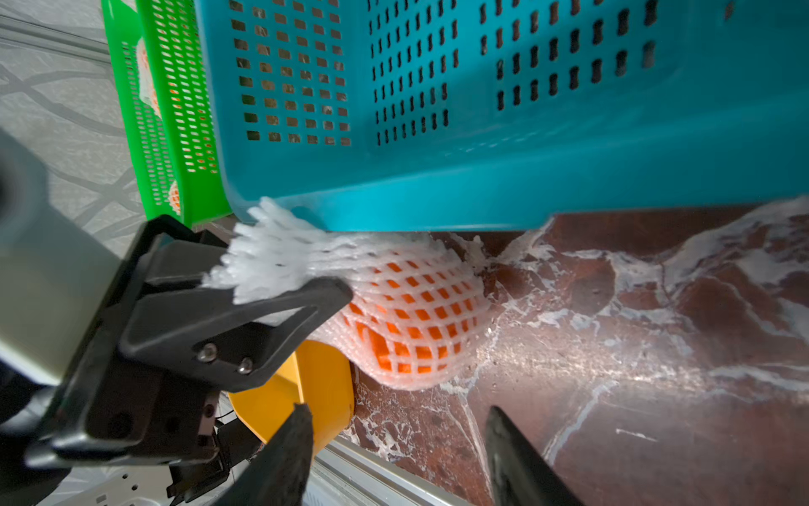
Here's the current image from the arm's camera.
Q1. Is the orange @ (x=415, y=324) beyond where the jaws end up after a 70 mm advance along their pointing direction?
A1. no

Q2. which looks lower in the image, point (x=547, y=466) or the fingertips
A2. point (x=547, y=466)

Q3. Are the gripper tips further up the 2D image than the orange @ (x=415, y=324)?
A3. no

